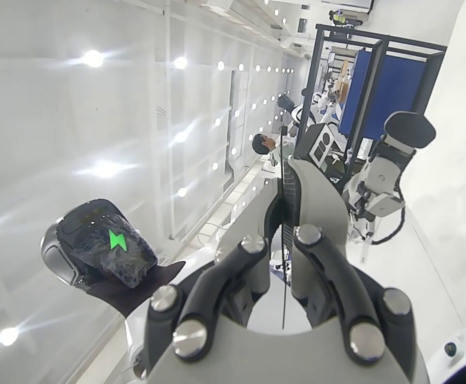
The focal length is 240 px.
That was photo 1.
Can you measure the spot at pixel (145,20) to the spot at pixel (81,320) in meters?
5.05 m

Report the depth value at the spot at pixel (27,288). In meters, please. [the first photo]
3.49 m

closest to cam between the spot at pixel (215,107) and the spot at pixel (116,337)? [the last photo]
The spot at pixel (116,337)

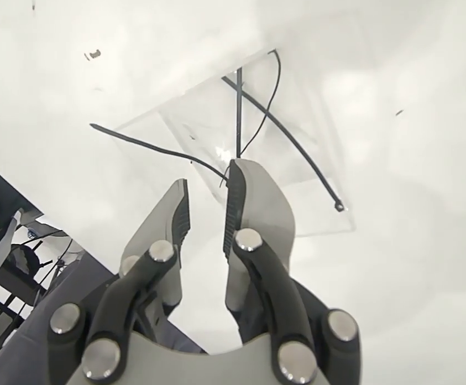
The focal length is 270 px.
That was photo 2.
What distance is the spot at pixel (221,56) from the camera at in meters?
0.13 m

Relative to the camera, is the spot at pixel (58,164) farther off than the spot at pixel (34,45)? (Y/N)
Y

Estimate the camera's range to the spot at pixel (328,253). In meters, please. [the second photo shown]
0.20 m

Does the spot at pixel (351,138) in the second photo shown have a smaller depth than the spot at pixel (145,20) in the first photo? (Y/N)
Y

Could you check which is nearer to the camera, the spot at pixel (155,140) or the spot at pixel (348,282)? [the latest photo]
The spot at pixel (155,140)

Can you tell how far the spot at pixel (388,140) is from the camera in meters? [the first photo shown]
0.27 m

